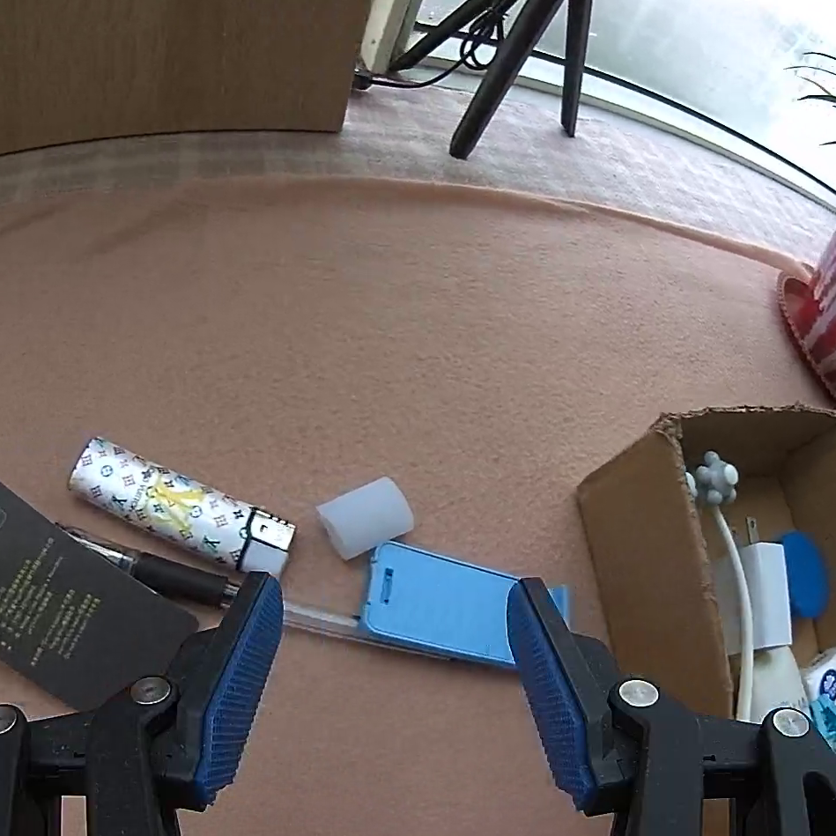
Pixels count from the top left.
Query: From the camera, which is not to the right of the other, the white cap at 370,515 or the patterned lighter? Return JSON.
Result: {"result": "the patterned lighter"}
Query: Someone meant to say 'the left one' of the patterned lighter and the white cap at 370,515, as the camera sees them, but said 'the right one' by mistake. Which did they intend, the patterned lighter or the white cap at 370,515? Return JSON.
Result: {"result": "the patterned lighter"}
